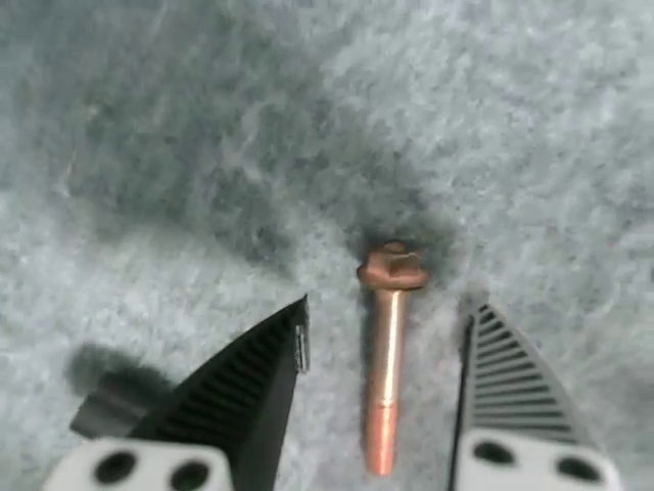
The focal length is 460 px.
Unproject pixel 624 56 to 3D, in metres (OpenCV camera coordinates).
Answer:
(0.082, -0.052, 0.127)

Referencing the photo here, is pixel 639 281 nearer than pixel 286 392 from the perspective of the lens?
No

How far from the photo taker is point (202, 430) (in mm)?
83

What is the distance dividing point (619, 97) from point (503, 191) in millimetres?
41

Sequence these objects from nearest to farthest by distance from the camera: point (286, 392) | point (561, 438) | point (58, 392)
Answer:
1. point (561, 438)
2. point (286, 392)
3. point (58, 392)

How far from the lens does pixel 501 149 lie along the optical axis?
0.13 metres

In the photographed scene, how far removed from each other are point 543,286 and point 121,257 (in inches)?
4.86

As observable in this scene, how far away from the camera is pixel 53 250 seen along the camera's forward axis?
12.7cm

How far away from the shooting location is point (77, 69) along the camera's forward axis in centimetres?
11.8

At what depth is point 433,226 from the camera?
134mm

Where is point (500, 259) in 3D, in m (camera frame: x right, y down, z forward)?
(0.051, 0.004, 0.137)

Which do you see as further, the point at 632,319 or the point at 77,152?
the point at 632,319

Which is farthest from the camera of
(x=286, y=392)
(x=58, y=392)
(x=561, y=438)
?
(x=58, y=392)

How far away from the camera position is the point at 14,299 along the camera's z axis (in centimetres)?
12.9

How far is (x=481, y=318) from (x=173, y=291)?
8.5 cm

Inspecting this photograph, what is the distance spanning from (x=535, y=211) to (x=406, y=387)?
0.216ft

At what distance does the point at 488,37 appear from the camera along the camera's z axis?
0.405 ft

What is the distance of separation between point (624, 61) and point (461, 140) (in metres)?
0.05

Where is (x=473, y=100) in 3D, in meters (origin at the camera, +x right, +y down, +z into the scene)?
(0.040, -0.040, 0.127)

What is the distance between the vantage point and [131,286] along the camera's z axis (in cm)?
13.1

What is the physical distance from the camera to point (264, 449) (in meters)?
0.10

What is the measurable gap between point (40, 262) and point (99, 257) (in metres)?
0.02

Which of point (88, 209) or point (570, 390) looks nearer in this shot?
point (88, 209)
